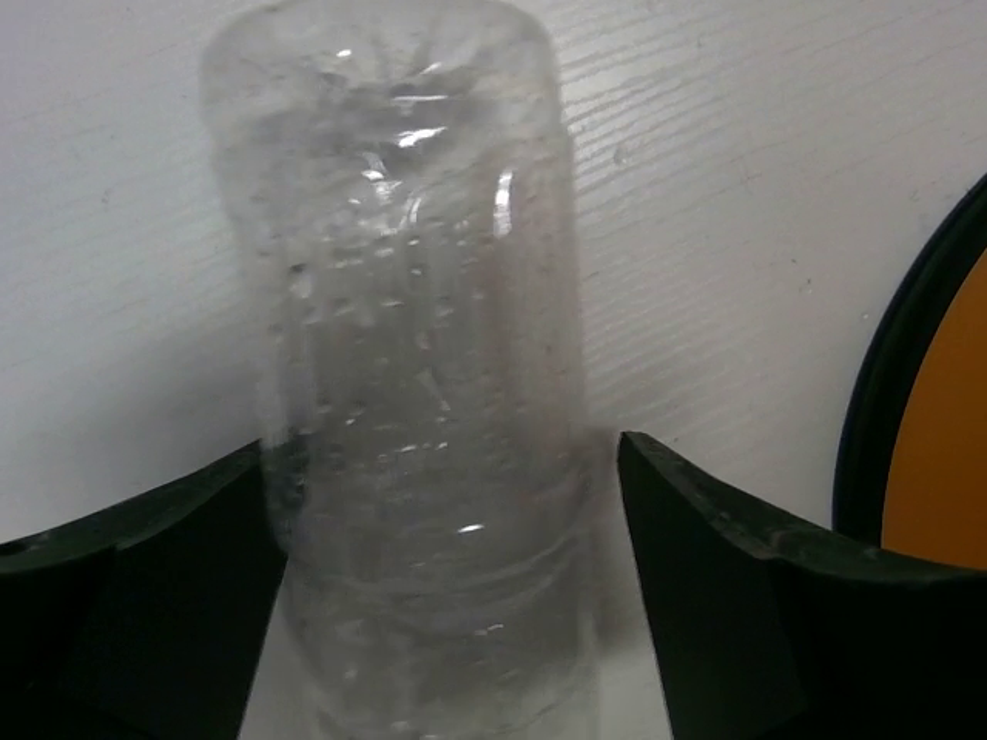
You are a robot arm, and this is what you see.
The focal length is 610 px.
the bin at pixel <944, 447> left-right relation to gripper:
right
